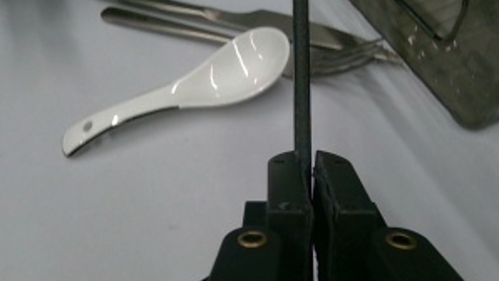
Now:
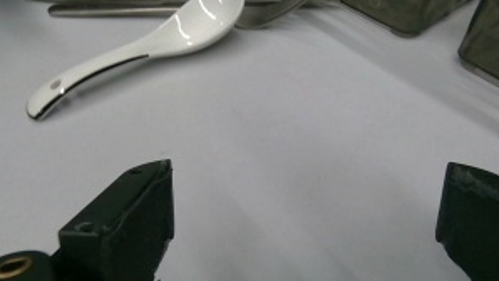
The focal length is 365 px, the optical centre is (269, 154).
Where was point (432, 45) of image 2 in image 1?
[496, 147]
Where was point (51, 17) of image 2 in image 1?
[103, 22]
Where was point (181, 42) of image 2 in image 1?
[211, 94]
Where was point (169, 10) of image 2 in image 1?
[216, 39]
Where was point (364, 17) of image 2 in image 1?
[427, 87]
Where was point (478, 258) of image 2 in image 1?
on the gripper
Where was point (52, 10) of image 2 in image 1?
[105, 15]
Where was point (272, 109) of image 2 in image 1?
hidden
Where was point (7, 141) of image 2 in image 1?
[42, 174]
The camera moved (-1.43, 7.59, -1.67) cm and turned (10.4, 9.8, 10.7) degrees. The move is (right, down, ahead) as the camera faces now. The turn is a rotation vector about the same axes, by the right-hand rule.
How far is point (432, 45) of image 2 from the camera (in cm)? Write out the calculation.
In image 1: (496, 147)
Lens distortion: small
With the camera's turn undone = (496, 147) rotated by (-10.4, -9.8, -10.7) degrees = (419, 178)
Parallax in y = 178 − 45 = 133 px
Pixels from centre = 178 − 154 = 24 px
Depth = (focal length × move down − pixels from centre × move ahead) ÷ parallax = (365 × 7.59 − 24 × (-1.67)) ÷ 133 = (2770.35 − (-40.08)) ÷ 133 = 2810.43 ÷ 133 = 21.1 cm
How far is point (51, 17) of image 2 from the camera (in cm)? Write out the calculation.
In image 1: (103, 22)
Lens distortion: small
With the camera's turn undone = (103, 22) rotated by (-10.4, -9.8, -10.7) degrees = (12, 124)
Parallax in y = 124 − 17 = 107 px
Pixels from centre = 124 − 154 = -30 px
Depth = (focal length × move down − pixels from centre × move ahead) ÷ parallax = (365 × 7.59 − (-30) × (-1.67)) ÷ 107 = (2770.35 − 50.1) ÷ 107 = 2720.25 ÷ 107 = 25.4 cm
